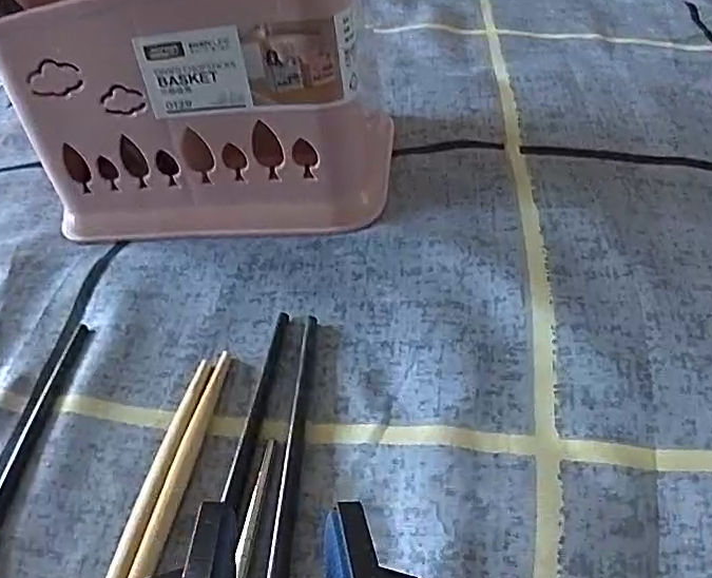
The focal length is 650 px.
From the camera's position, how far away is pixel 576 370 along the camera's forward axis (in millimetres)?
191

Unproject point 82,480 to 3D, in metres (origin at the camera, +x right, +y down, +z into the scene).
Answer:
(-0.083, 0.058, 0.180)

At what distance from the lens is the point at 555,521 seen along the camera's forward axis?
15.6cm

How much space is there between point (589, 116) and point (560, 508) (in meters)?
0.212

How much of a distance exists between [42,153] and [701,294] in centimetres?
26.5

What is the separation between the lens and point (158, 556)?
16.0 centimetres

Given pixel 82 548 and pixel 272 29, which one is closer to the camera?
pixel 82 548

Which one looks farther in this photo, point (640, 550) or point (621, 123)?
point (621, 123)

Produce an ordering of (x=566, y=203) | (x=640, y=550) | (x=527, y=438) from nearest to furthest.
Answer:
1. (x=640, y=550)
2. (x=527, y=438)
3. (x=566, y=203)

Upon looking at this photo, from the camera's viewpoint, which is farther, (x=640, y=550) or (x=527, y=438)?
(x=527, y=438)

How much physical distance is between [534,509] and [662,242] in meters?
0.126

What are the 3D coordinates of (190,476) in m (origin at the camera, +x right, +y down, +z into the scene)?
(-0.048, 0.054, 0.179)

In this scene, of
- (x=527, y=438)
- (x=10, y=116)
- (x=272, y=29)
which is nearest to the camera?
(x=527, y=438)

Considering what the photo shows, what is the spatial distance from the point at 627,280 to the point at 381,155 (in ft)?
0.382

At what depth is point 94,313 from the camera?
232 mm

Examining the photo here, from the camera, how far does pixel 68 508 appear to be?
0.564ft

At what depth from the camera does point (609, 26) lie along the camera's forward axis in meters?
0.396

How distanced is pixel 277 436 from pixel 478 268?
9.2cm

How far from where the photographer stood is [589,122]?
29.8cm

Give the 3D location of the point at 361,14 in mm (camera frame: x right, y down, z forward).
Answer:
(4, -104, 231)

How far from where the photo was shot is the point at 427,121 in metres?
0.309

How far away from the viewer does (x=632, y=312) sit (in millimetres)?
204

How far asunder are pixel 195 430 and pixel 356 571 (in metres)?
0.106
